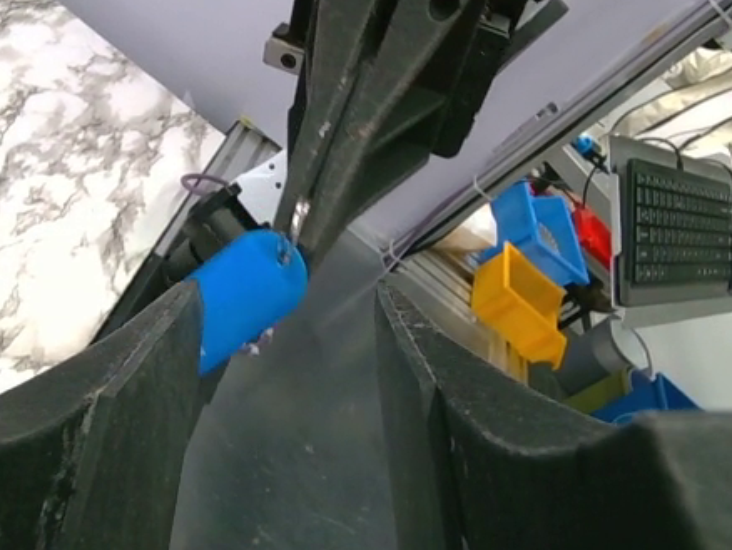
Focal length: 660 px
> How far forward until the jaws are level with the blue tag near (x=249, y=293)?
roughly 0.9 cm
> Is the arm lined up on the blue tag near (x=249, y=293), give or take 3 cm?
yep
